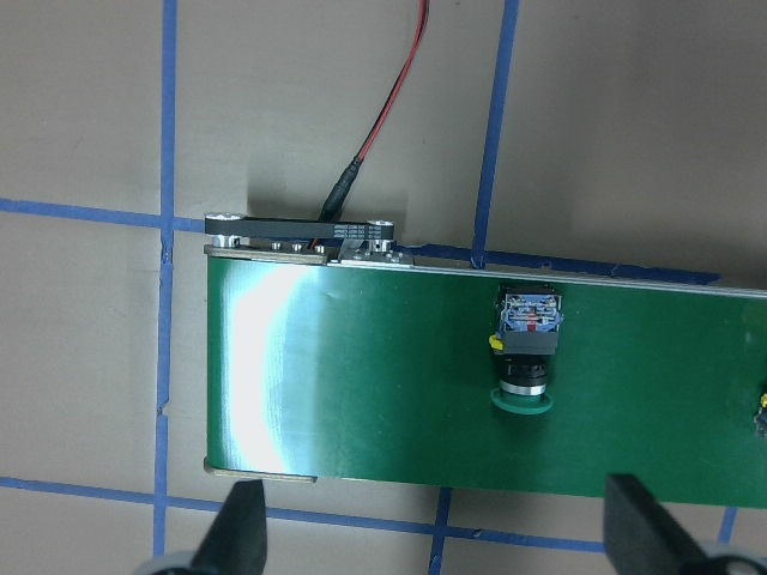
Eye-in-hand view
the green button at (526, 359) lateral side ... Right.
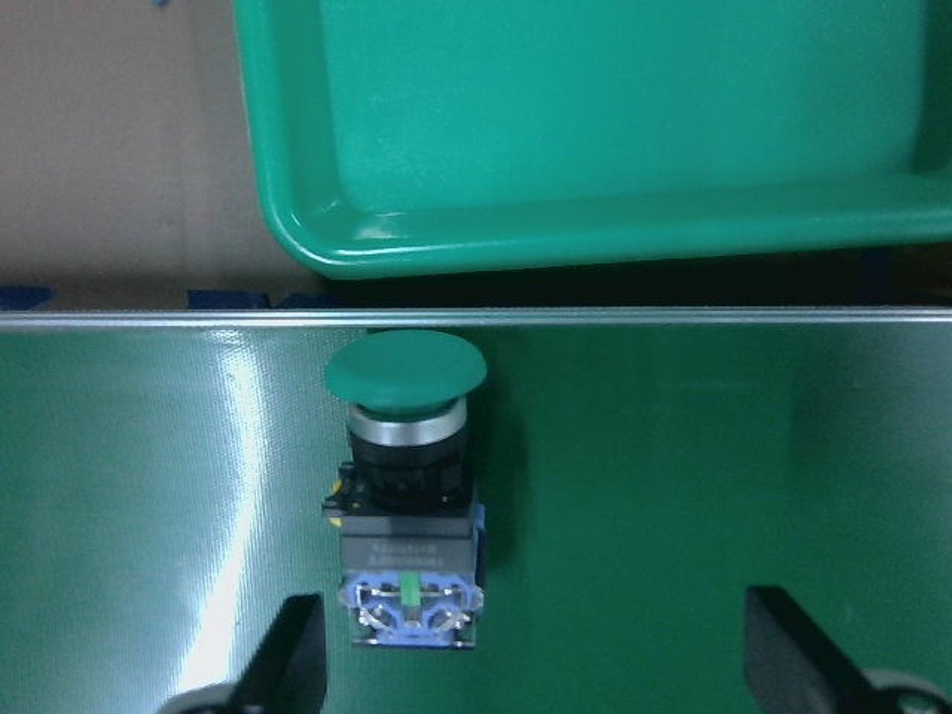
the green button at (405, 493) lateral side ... Left.
